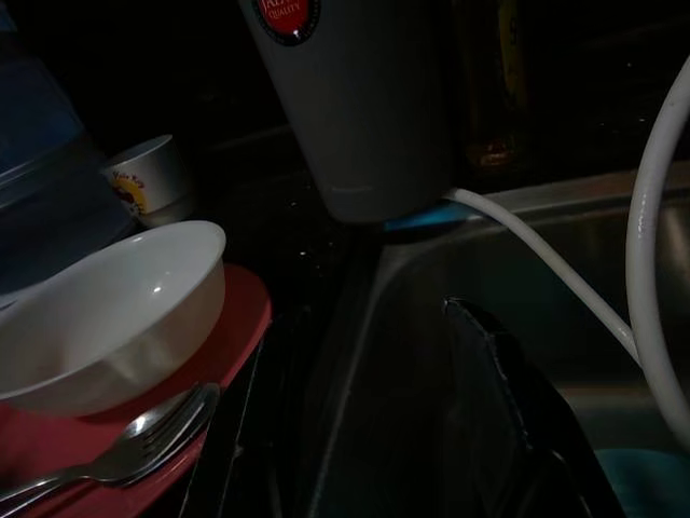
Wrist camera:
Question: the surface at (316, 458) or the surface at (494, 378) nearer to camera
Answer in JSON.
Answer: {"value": "surface at (494, 378)"}

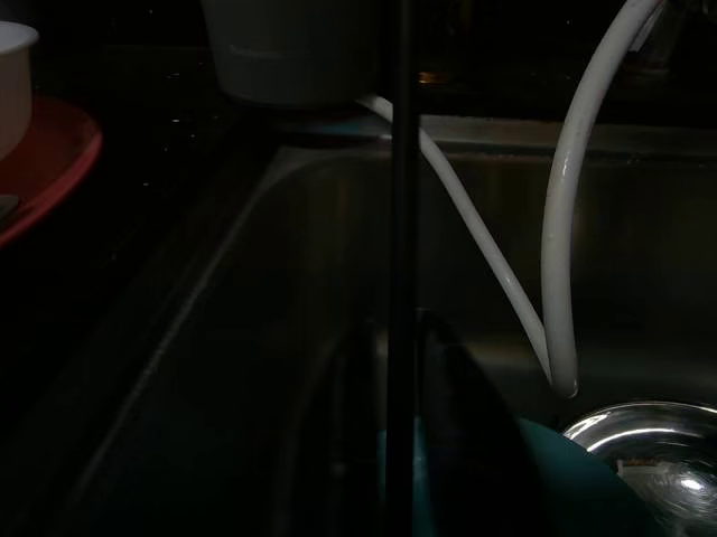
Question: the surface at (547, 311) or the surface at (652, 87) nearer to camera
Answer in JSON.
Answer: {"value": "surface at (547, 311)"}

